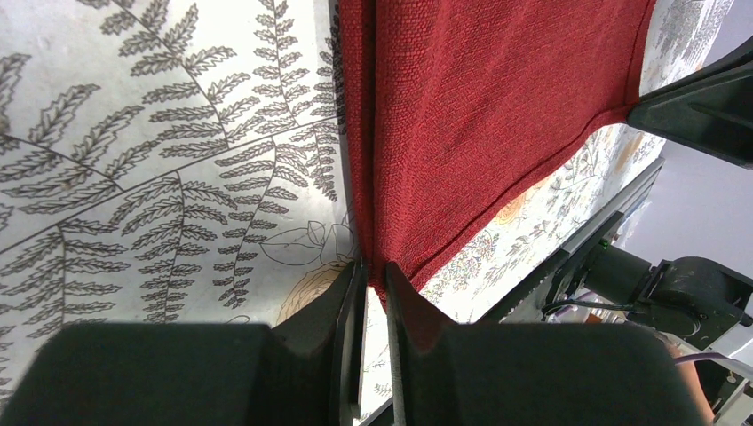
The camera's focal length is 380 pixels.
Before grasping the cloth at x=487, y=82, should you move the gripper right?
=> yes
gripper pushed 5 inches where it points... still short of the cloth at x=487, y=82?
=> no
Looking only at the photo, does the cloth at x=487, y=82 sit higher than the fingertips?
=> yes
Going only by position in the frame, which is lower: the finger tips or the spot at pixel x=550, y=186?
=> the finger tips
